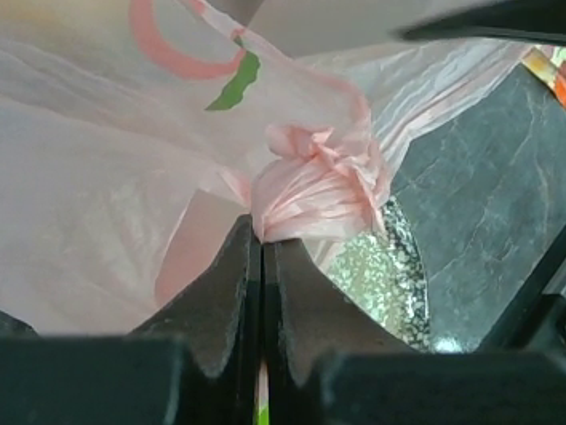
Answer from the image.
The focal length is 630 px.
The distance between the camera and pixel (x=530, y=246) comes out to 55 centimeters.
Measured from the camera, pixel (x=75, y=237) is 28 centimeters away.
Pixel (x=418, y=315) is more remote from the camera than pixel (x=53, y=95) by 19 centimeters.
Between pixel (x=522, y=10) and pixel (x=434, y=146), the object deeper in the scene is pixel (x=434, y=146).
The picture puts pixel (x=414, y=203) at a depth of 49 centimeters.
